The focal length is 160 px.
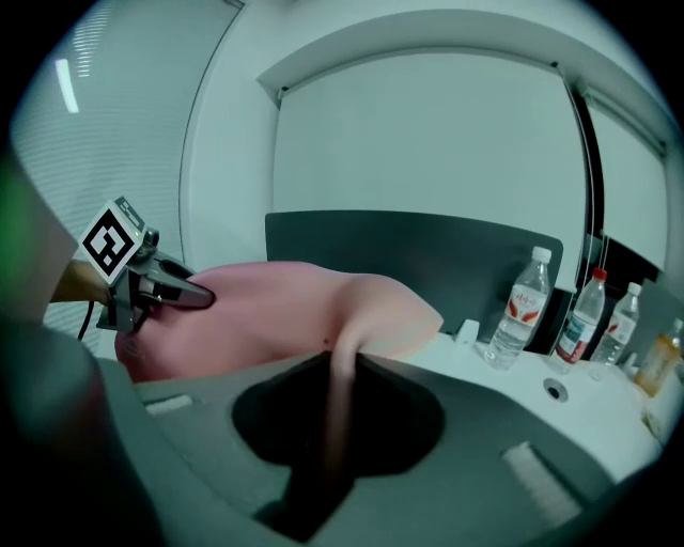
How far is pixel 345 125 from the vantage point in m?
0.48

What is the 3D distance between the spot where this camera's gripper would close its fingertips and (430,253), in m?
0.27

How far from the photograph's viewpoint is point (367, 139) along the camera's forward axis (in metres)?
0.47

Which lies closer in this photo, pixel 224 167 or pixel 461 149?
pixel 461 149

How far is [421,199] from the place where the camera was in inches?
17.41

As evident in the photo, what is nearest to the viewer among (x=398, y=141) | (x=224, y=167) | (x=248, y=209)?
(x=398, y=141)

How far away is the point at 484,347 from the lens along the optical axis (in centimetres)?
26.7

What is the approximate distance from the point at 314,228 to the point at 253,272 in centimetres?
22.6

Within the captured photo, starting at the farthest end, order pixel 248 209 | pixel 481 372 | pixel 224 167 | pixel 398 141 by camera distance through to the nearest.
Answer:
pixel 248 209, pixel 224 167, pixel 398 141, pixel 481 372

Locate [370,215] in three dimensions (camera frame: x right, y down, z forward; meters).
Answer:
(0.059, -0.124, 0.335)

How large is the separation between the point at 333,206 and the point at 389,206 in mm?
215

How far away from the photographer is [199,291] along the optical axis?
0.18 metres

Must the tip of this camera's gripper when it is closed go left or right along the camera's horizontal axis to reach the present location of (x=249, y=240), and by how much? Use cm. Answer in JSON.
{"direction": "left", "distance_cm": 45.6}

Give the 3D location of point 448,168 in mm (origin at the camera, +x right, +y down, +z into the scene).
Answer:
(312, -308, 379)

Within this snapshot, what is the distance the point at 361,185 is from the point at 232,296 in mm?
513

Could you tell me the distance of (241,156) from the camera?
0.58 metres

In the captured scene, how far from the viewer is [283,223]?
479 millimetres

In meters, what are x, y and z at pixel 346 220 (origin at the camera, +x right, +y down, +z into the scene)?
(0.009, -0.121, 0.367)

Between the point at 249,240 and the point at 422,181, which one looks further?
the point at 249,240

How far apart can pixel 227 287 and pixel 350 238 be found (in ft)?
0.90

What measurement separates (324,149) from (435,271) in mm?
612

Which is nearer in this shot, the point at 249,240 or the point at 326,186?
the point at 326,186

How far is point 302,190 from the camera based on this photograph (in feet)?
2.12

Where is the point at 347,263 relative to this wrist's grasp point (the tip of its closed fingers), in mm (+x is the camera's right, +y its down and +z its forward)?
(20, -76, 291)

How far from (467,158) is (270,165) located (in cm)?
86.3

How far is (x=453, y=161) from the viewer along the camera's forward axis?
1.201ft

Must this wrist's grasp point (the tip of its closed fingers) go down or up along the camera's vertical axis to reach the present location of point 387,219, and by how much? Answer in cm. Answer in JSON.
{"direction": "up", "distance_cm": 16.3}
